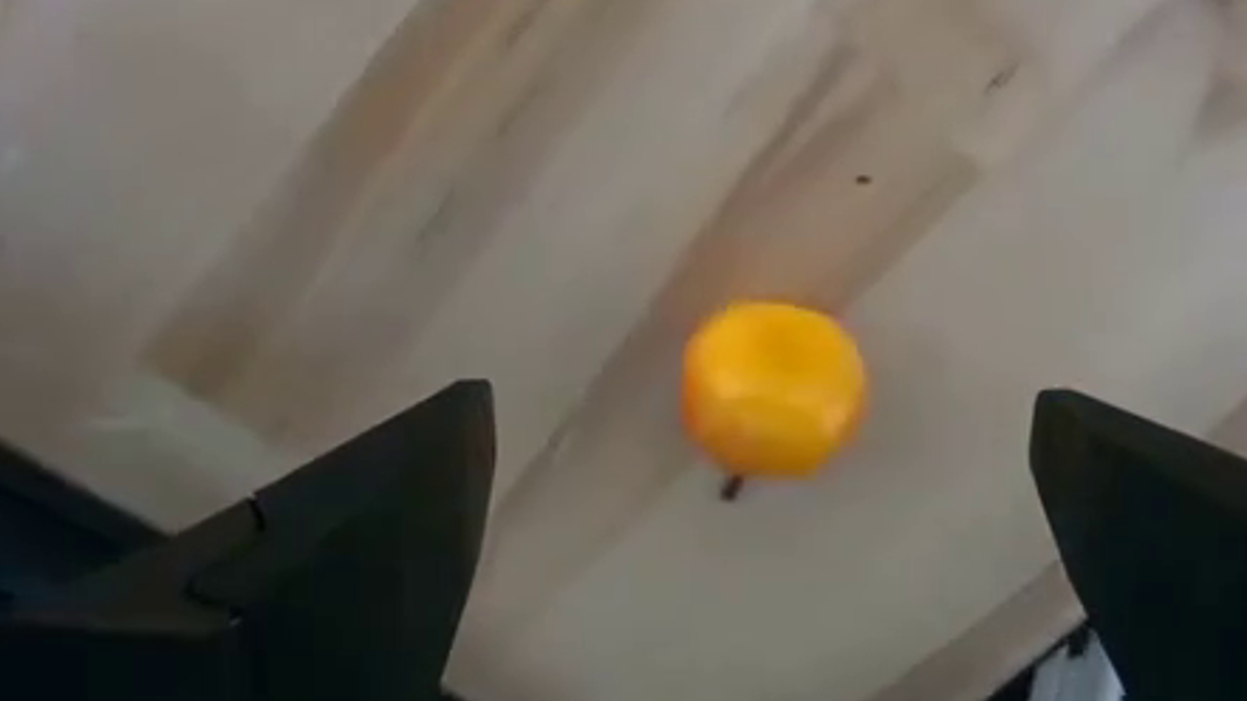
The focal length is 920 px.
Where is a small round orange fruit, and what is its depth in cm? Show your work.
Location: (773, 366)
Opposite edges: (685, 390), (863, 390)
Apparent span = 863 − 685 = 178 px
Real span ≈ 2.9 cm
Depth = focal length × real span ÷ apparent span = 920 × 2.9 ÷ 178 = 15.0 cm
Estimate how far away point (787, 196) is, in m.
0.160
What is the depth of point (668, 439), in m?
0.178
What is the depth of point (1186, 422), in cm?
18.9
